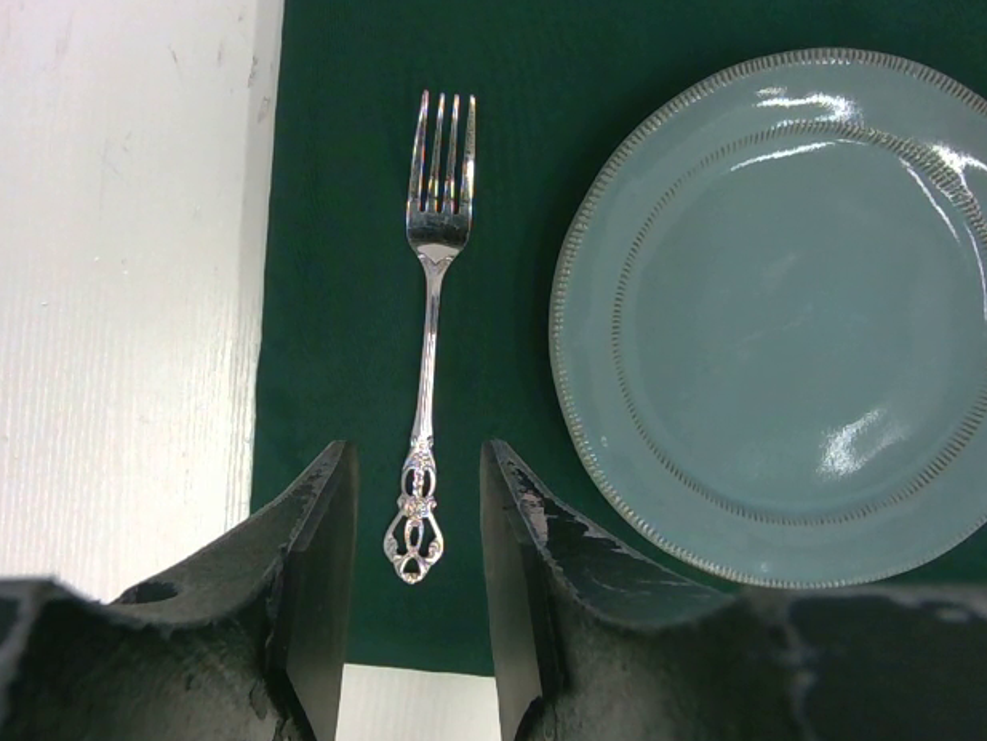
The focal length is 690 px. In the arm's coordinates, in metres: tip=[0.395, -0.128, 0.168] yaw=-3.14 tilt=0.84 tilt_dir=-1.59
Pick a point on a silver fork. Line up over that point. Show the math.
Silver fork: at (437, 208)
Going straight down, the gripper lands at: (412, 394)
Gap right in the image ≈ 0.010 m
Gap up in the image ≈ 0.078 m
Image right, in the arm's axes = (cos(yaw), sin(yaw)) = (cos(-3.14), sin(-3.14)) = (-1.000, -0.002)
Image up, in the arm's axes = (-sin(yaw), cos(yaw)) = (0.002, -1.000)
Move = gap right × image right + gap up × image up = 0.010 × (-1.000, -0.002) + 0.078 × (0.002, -1.000) = (-0.010, -0.078) m
New position = tip + move = (0.395, -0.128) + (-0.010, -0.078) = (0.385, -0.206) m
Distance to move = √((-0.010)² + (-0.078)²) = 0.079 m
Lined up already (within 0.02 m)? 0.079 ≥ 0.02, so no
